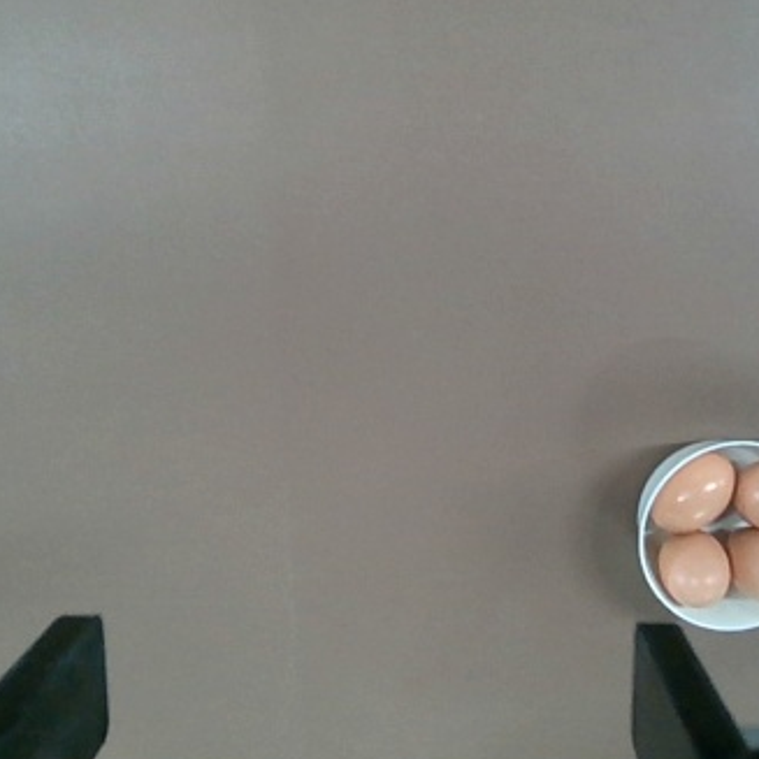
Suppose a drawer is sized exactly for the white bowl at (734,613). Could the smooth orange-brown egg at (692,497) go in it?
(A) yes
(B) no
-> A
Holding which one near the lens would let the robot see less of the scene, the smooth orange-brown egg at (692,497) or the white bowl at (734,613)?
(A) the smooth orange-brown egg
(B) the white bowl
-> B
